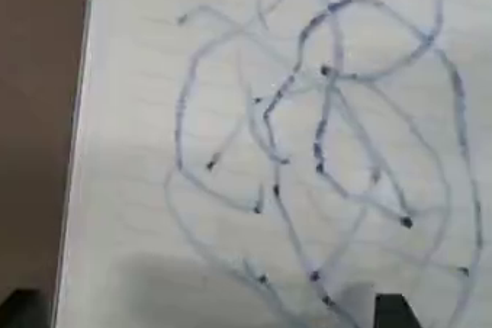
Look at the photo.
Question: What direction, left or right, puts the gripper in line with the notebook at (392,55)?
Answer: Pretty sure it's right.

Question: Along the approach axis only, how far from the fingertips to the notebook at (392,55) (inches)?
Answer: That'd be 0.3 in.

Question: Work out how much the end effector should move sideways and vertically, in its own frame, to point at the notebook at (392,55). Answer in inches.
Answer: It's 1.9 in right and 2.7 in up in the gripper's frame.

